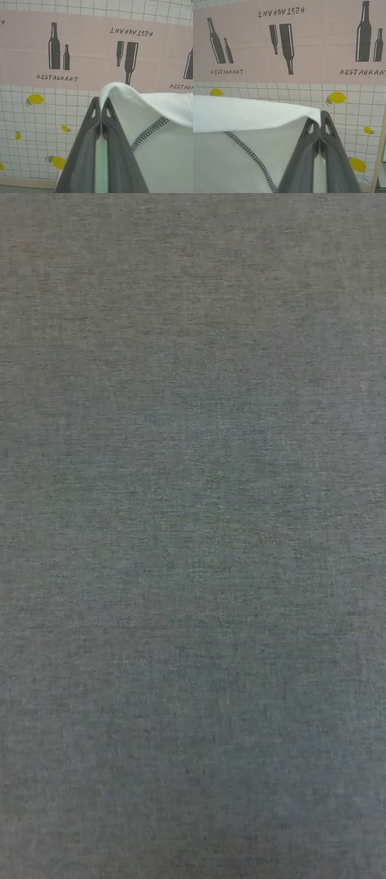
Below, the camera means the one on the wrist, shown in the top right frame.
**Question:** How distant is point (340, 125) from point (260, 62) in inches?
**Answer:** 16.2 inches

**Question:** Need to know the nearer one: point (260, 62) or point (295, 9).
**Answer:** point (295, 9)

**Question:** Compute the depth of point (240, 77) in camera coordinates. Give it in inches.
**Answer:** 26.5 inches

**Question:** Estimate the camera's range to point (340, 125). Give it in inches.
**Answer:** 23.6 inches

